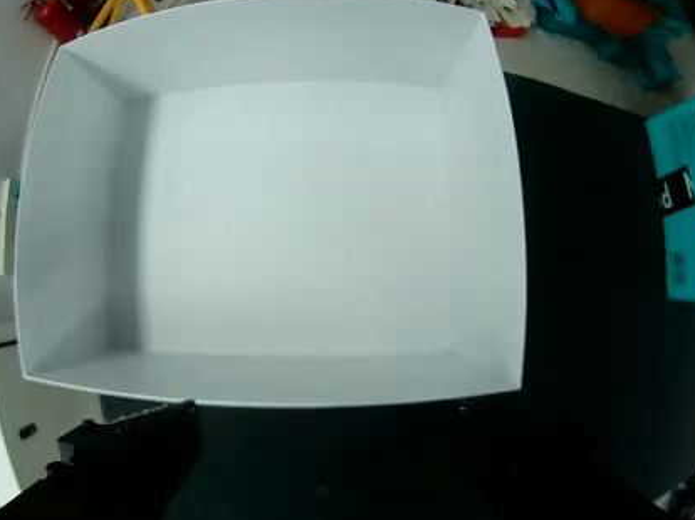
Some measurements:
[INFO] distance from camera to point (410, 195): 35.1cm
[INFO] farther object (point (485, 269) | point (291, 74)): point (291, 74)
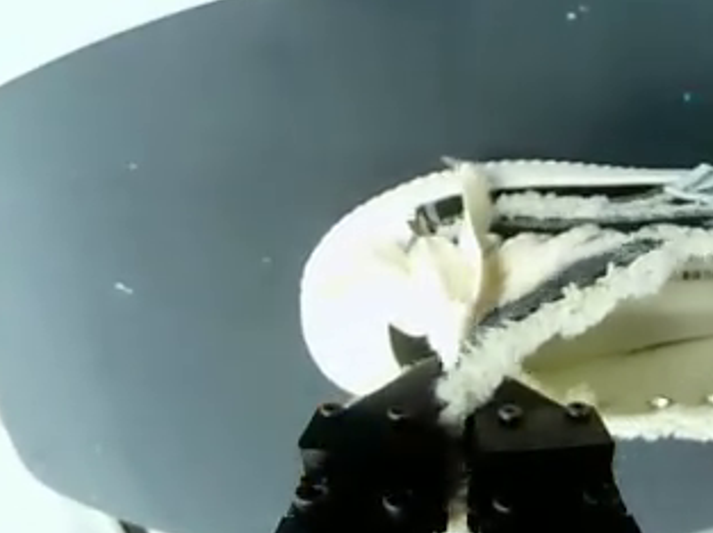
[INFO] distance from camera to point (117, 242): 27.7cm
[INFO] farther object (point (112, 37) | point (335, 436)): point (112, 37)
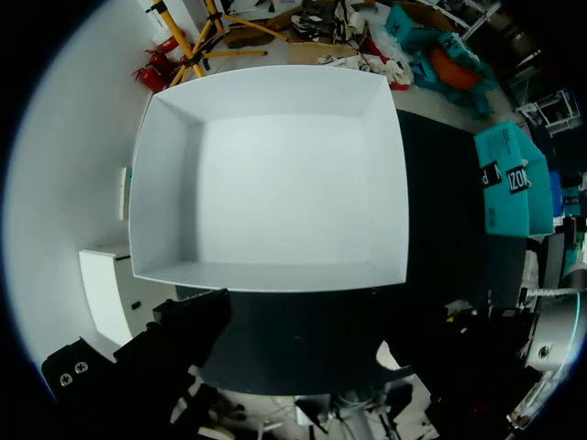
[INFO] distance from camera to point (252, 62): 108.1cm
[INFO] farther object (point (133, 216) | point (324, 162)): point (324, 162)
